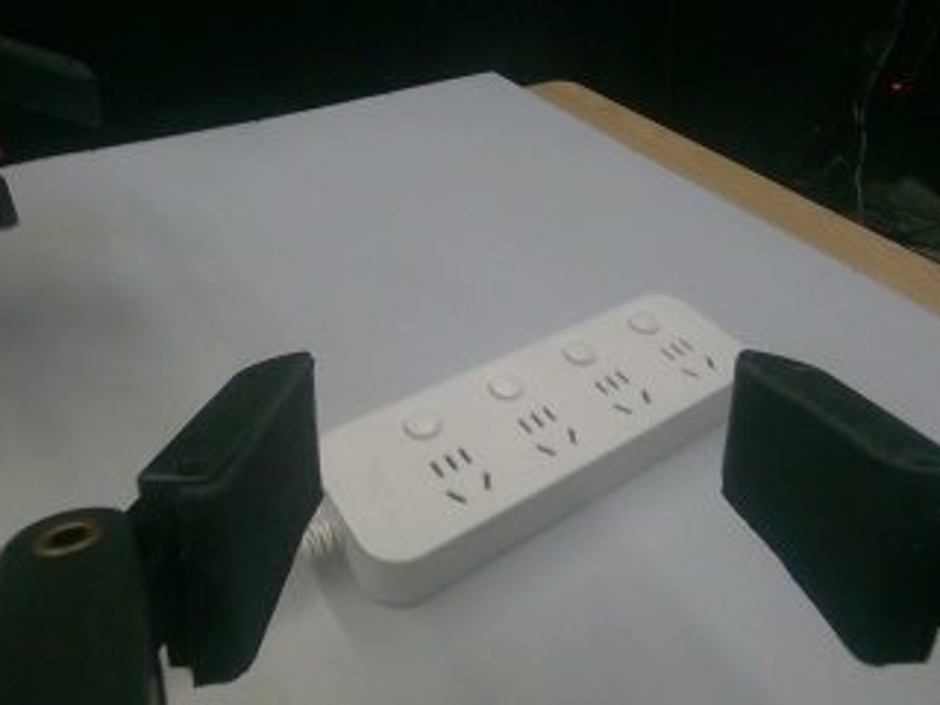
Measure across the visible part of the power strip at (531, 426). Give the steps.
Physical size: about 7.2 cm
Endpoints: (503, 360), (567, 511)
Apparent size = sqrt((567 - 503)^2 + (511 - 360)^2) = 164 px
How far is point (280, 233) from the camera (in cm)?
41.8
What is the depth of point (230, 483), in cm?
6.8
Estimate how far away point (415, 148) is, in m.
0.53
